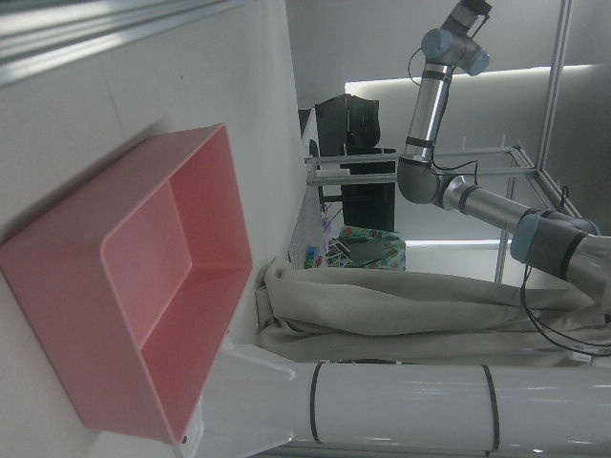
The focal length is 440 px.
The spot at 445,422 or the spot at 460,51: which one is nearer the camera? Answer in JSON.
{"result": "spot at 445,422"}
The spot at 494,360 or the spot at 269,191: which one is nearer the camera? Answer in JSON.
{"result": "spot at 494,360"}
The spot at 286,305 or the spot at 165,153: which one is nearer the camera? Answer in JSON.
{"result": "spot at 165,153"}
